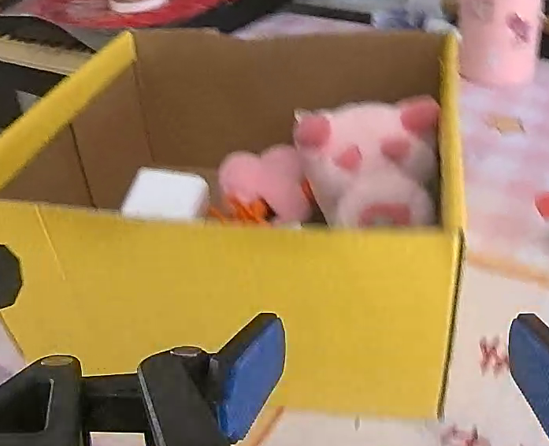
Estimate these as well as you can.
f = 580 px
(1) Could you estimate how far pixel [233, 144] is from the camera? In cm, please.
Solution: It's 45.8 centimetres away.
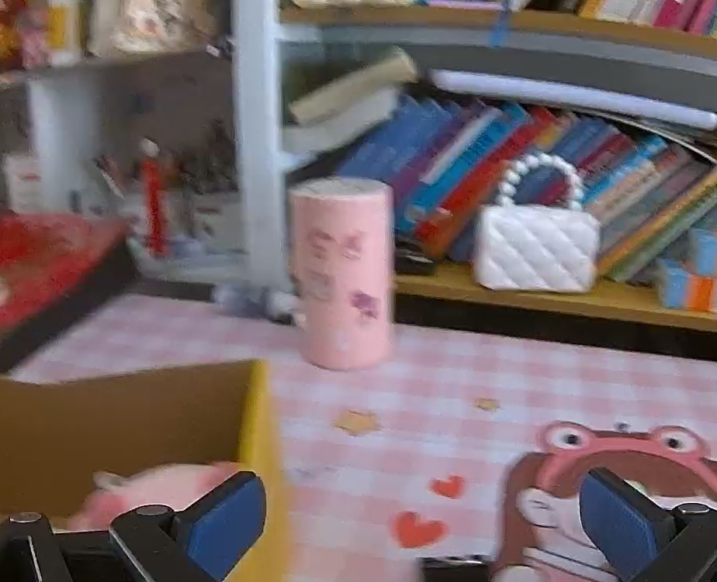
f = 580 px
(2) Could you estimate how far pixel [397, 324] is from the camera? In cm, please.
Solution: It's 62.7 centimetres away.
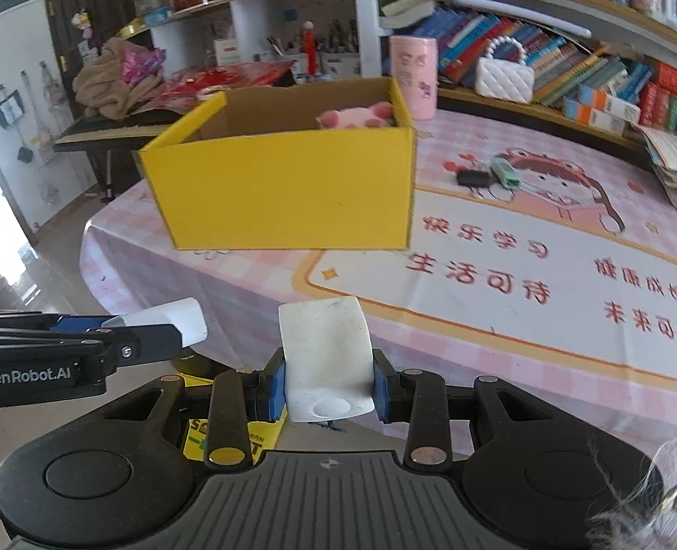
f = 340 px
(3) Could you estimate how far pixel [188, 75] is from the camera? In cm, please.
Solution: It's 86.7 centimetres away.
